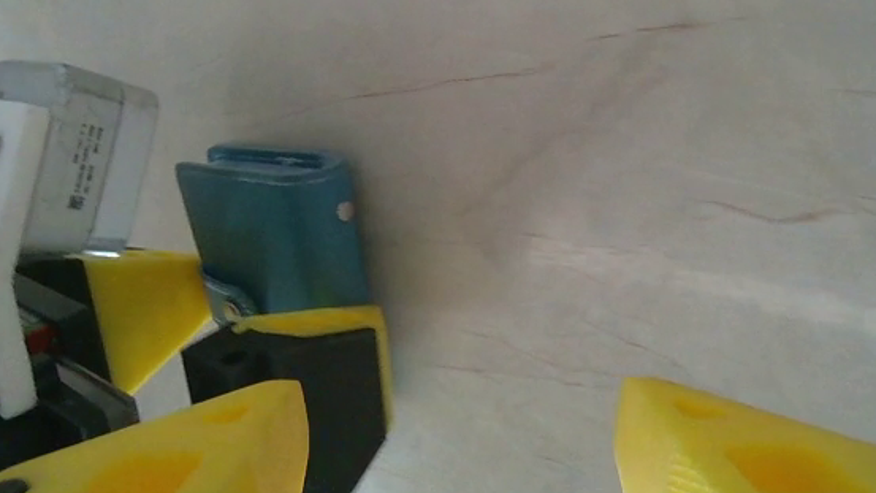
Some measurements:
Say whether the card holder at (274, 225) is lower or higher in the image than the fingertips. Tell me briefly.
In the image, the card holder at (274, 225) appears higher than the fingertips.
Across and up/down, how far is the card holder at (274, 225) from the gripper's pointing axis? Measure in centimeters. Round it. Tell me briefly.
Move 6 cm left and 3 cm down.
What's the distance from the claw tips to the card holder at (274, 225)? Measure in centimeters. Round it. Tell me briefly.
Around 12 cm, I'd say.
